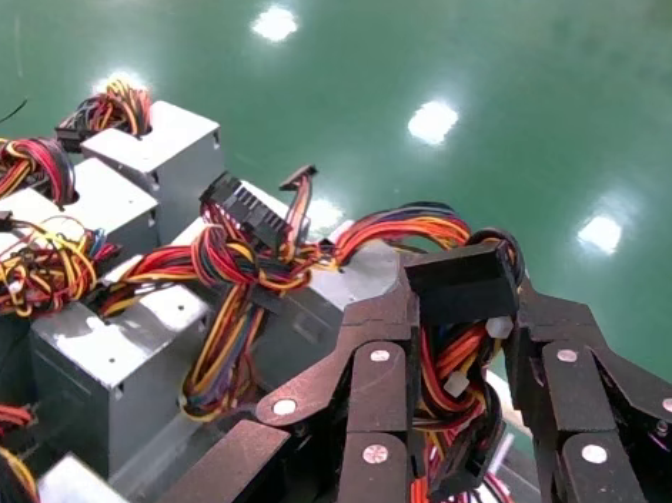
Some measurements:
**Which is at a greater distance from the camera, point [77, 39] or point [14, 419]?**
point [77, 39]

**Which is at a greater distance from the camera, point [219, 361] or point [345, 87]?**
point [345, 87]

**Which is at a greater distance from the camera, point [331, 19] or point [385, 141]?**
point [331, 19]

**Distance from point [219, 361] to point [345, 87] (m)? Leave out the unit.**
2.04

